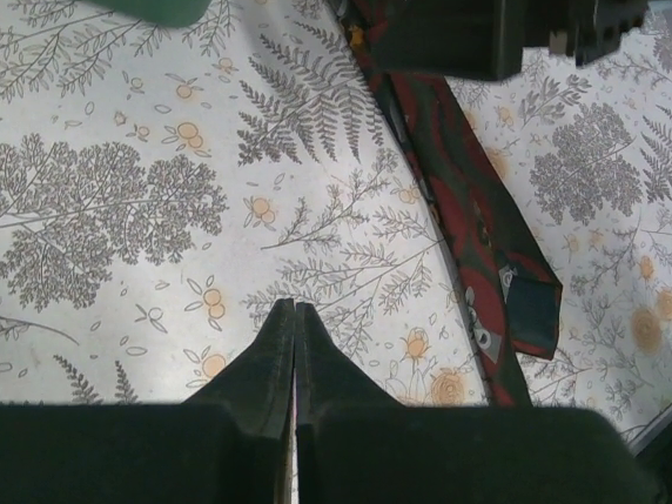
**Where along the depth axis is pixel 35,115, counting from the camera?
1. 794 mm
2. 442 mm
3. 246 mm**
3. 246 mm

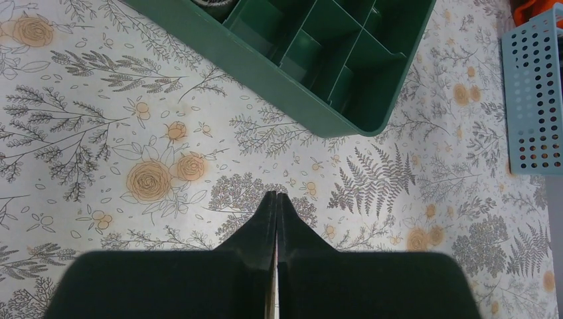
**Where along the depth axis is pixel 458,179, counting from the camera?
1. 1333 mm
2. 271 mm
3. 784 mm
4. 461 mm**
4. 461 mm

